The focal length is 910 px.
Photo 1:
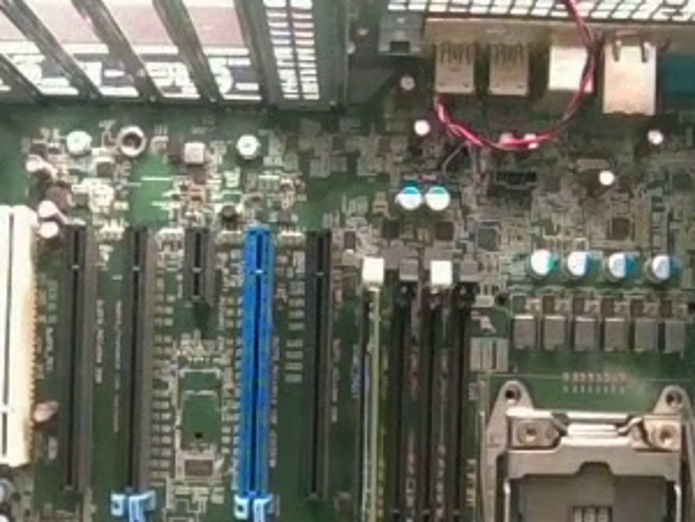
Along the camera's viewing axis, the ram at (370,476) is 29.6 cm out.
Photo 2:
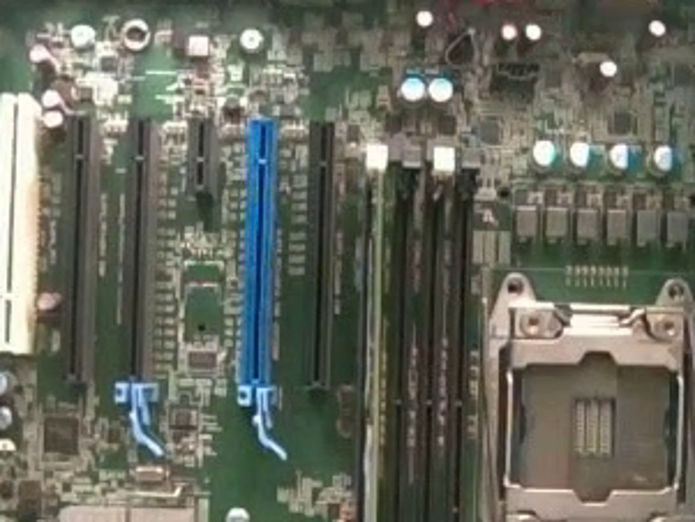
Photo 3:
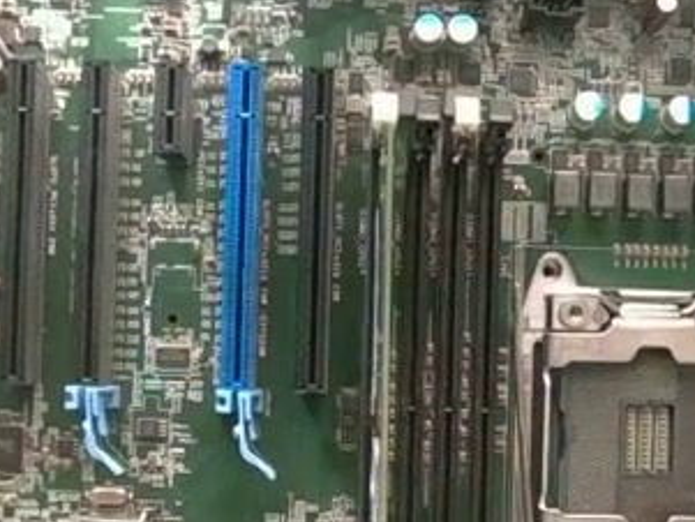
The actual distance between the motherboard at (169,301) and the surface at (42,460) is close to 5.8 cm.
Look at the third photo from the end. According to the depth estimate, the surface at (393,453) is 30.5 cm from the camera.
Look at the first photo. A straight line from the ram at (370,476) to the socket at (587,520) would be 7.7 cm long.
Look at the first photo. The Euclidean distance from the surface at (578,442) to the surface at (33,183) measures 20.5 cm.
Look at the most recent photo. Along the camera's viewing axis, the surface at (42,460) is 25.1 cm out.
